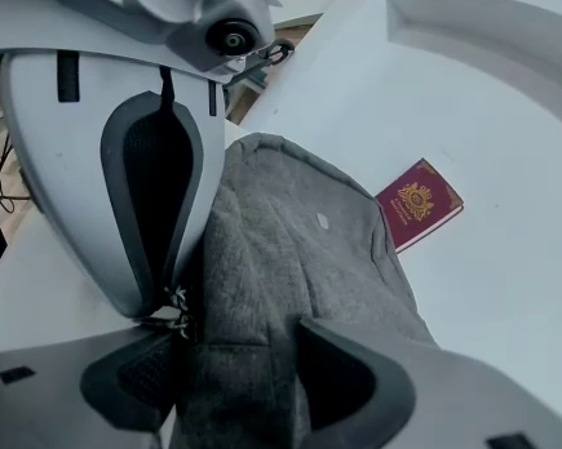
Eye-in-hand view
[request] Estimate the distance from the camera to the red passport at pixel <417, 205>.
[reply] around 42.8 cm
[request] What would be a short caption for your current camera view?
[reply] Gripper over a grey fabric bag
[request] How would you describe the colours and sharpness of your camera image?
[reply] The image is rather soft, with muted, cool-toned colours.
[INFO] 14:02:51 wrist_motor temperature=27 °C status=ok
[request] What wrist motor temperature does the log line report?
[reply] The log line reports a wrist motor temperature of 27 °C.
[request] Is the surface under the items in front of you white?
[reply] Yes, the surface is white.
